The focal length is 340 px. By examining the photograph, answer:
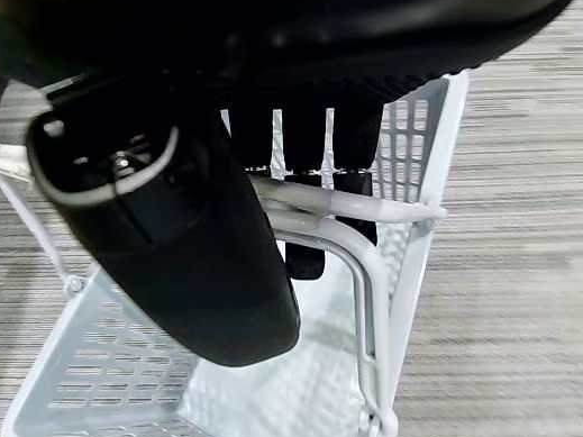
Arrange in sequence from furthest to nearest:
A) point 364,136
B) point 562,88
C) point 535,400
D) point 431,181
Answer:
point 562,88
point 535,400
point 431,181
point 364,136

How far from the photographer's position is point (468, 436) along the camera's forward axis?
1.624 ft

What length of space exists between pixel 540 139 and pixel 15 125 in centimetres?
123.4

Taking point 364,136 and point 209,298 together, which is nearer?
point 209,298

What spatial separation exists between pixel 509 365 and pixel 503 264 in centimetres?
16.8

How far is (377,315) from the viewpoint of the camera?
5.01 inches

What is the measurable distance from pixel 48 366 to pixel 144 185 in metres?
0.280

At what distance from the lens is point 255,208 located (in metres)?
0.064

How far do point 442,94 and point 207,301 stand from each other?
0.242 m

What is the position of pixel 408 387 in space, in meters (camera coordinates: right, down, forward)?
(0.176, 0.255, 0.527)

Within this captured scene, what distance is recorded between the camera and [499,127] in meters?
0.770

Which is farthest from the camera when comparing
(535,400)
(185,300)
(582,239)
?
(582,239)

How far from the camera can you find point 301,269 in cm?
13.8

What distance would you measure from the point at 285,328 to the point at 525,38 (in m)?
0.077

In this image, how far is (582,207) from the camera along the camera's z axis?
66.3 centimetres

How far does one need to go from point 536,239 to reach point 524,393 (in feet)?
0.881

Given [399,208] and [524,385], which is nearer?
[399,208]

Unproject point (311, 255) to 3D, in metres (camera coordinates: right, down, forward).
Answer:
(0.008, 0.014, 0.132)

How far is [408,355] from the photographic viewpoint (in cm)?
54.9

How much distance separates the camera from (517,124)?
77.2 centimetres

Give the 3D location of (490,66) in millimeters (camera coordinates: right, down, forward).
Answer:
(499, -383, 869)

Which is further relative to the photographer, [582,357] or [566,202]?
[566,202]

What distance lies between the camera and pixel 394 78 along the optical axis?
0.064 meters
